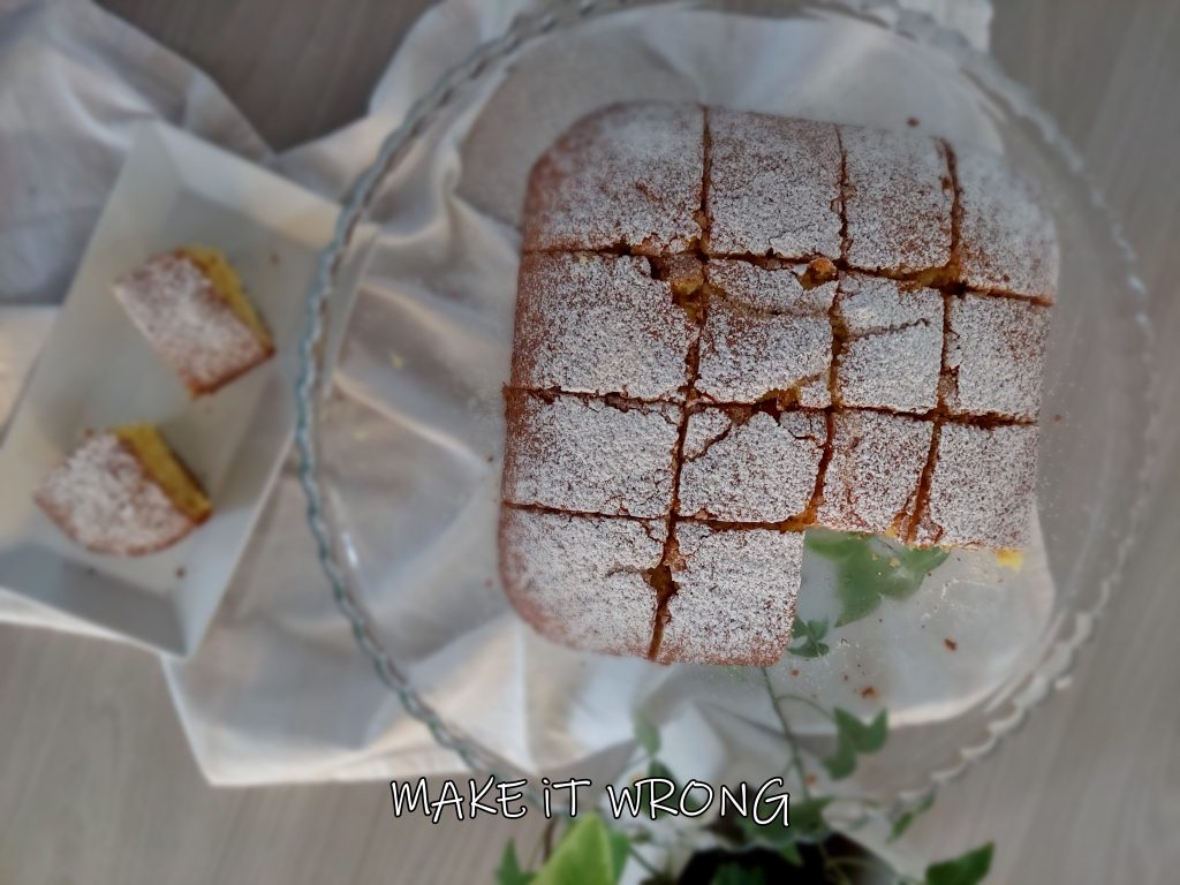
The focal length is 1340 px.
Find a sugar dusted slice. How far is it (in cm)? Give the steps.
Location: (589, 454)
Edge pixels: (508, 445), (672, 463)
Size in pixels = √((672 − 508)² + (463 − 445)²) = 165 px
Actual size ≈ 6.1 cm
Depth = focal length × actual size ÷ size in pixels = 1340 × 6.1 ÷ 165 = 49.5 cm
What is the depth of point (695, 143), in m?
0.519
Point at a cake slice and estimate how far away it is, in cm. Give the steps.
Location: (125, 492)
Edge pixels: (39, 488), (206, 499)
Size in pixels = √((206 − 39)² + (499 − 488)²) = 167 px
Actual size ≈ 7.6 cm
Depth = focal length × actual size ÷ size in pixels = 1340 × 7.6 ÷ 167 = 61.0 cm
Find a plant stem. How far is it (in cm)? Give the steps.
Location: (788, 735)
Edge pixels: (763, 667), (809, 797)
Size in pixels = √((809 − 763)² + (797 − 667)²) = 138 px
Actual size ≈ 6.0 cm
Depth = focal length × actual size ÷ size in pixels = 1340 × 6.0 ÷ 138 = 58.3 cm
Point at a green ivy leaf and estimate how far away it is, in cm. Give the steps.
Location: (871, 569)
Edge pixels: (807, 550), (940, 564)
Size in pixels = √((940 − 807)² + (564 − 550)²) = 134 px
Actual size ≈ 4.9 cm
Depth = focal length × actual size ÷ size in pixels = 1340 × 4.9 ÷ 134 = 49.0 cm
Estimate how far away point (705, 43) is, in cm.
59.4
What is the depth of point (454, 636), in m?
0.600
